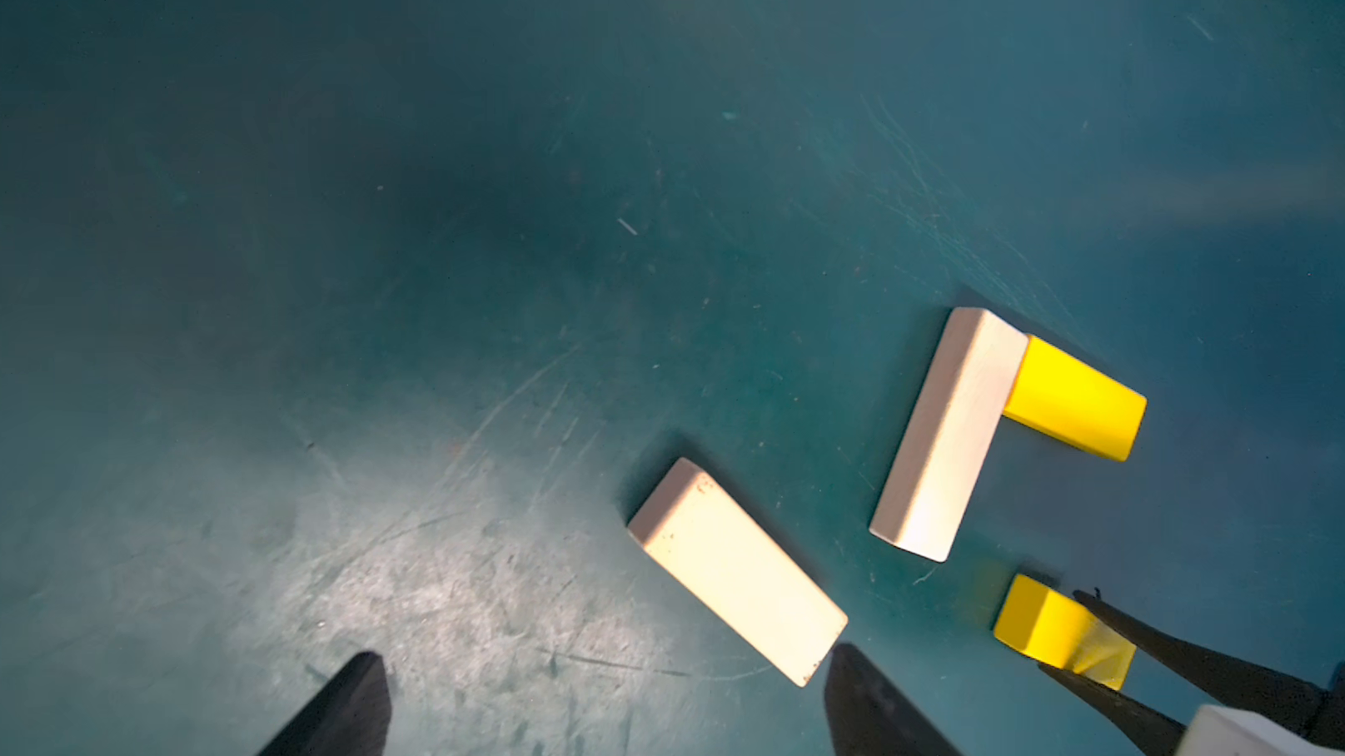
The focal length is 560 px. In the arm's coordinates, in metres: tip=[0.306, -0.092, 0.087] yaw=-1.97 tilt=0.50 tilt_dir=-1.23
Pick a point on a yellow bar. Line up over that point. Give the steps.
Yellow bar: at (1078, 406)
Spot straight below the gripper: (518, 460)
Offset right in the picture ≈ 0.227 m
Offset up in the picture ≈ -0.008 m (as if seen from straight overhead; perspective puts the point's pixel above the landing spot)
Picture right, in the arm's axes = (cos(yaw), sin(yaw)) = (cos(-1.97), sin(-1.97)) = (-0.389, -0.921)
Picture up, in the arm's axes = (-sin(yaw), cos(yaw)) = (0.921, -0.389)
Move = offset right × picture right + offset up × picture up = 0.227 × (-0.389, -0.921) + (-0.008) × (0.921, -0.389) = (-0.096, -0.206) m
Target = tip + move = (0.306, -0.092) + (-0.096, -0.206) = (0.210, -0.298) m
Distance to move = √((-0.096)² + (-0.206)²) = 0.227 m
Lined up before moving (within 0.02 m)? 0.227 ≥ 0.02, so no
